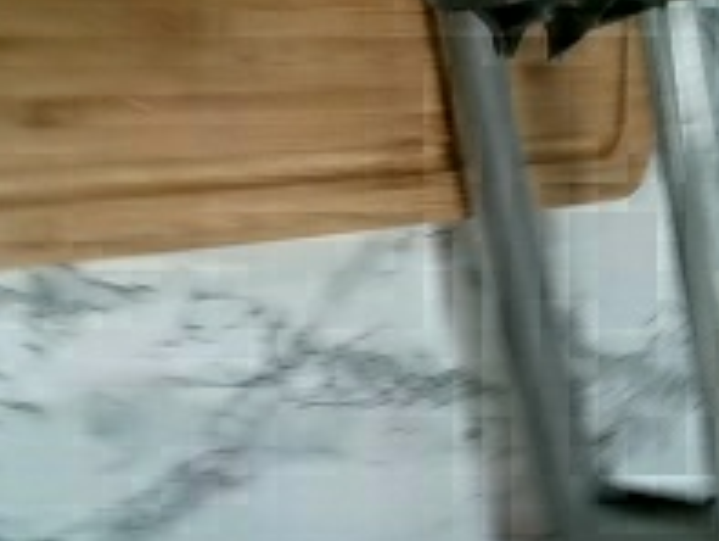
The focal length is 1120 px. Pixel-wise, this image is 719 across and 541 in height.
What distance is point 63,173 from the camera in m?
0.272

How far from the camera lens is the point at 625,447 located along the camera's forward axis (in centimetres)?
40.2

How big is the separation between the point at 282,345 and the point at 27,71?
0.108 metres

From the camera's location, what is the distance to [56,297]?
0.948ft

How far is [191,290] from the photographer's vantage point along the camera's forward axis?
31.0 centimetres

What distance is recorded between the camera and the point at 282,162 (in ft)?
0.998

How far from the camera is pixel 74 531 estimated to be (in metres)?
0.293

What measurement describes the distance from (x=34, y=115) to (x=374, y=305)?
0.121 m

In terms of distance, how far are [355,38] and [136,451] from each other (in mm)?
129

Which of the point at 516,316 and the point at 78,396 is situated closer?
the point at 78,396

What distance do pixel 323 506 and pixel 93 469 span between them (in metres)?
0.073

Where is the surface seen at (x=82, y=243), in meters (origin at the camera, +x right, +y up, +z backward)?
(-0.068, 0.007, -0.274)

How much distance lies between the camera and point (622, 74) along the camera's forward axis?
37.4cm

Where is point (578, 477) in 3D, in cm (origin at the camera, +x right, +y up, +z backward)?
(6.4, -6.0, -33.2)

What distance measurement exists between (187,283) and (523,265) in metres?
0.097

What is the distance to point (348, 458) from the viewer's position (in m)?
0.338

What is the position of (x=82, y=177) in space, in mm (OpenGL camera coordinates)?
(-68, 23, -274)

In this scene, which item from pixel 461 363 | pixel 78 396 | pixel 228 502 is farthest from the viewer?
pixel 461 363

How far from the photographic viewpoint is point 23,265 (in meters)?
0.267

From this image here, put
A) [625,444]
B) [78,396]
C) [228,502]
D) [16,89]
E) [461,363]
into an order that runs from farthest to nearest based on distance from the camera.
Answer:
1. [625,444]
2. [461,363]
3. [228,502]
4. [78,396]
5. [16,89]

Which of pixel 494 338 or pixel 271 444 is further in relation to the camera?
pixel 494 338

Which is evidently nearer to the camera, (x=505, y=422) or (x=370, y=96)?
(x=370, y=96)

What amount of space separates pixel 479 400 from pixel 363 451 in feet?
0.154
